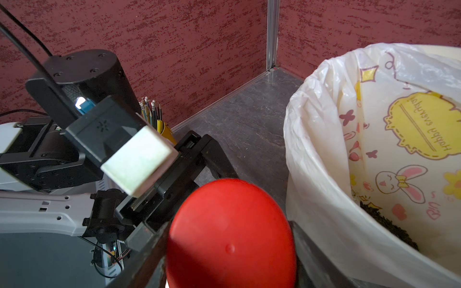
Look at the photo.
The forward offset of the bag at (372, 126) from the gripper's fingertips along the tool axis is 0.171 m.
With the gripper as reference, the bag at (372, 126) sits to the right.
The red cap at (231, 245) sits 0.074 m from the camera.
Measured sideways from the fingers, the position of the red cap at (231, 245) is 0.001 m right.
